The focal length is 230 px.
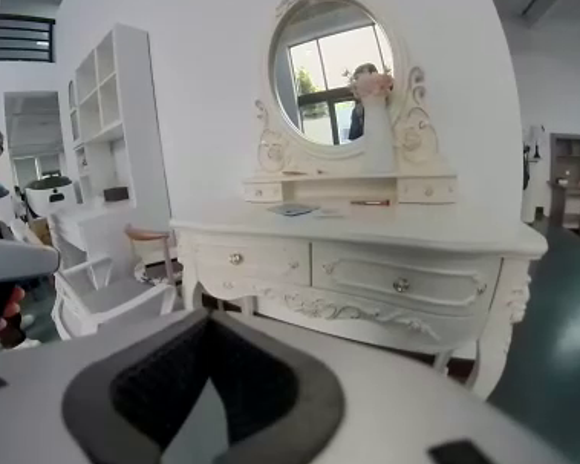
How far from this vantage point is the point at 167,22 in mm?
874

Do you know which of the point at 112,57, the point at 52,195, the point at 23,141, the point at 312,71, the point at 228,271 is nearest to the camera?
the point at 228,271

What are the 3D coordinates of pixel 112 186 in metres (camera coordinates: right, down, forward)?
(-1.374, -0.339, 1.431)

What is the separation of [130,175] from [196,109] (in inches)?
20.56

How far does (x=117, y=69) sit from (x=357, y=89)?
123.0cm

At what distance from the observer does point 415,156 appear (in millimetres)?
730

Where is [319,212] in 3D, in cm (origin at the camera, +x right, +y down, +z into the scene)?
(8.4, -5.6, 67.7)

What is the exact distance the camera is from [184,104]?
1023 mm

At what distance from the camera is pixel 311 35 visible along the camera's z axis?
0.726 metres

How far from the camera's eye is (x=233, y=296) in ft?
2.231

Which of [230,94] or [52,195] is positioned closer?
[230,94]

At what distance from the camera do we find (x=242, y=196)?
40.22 inches

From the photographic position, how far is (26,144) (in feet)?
5.793

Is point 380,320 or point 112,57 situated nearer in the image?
point 380,320

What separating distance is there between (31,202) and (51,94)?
1786 mm

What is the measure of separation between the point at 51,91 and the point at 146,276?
10.684 feet

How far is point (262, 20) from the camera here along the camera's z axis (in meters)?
0.727

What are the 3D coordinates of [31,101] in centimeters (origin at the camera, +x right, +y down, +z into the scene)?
(-350.2, -178.3, 158.7)

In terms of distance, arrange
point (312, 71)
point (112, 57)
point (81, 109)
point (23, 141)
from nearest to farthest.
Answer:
point (312, 71) → point (112, 57) → point (81, 109) → point (23, 141)

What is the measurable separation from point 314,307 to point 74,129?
2155mm

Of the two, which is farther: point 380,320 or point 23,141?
point 23,141

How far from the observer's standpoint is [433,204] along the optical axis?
2.145 ft

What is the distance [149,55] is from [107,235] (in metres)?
1.137
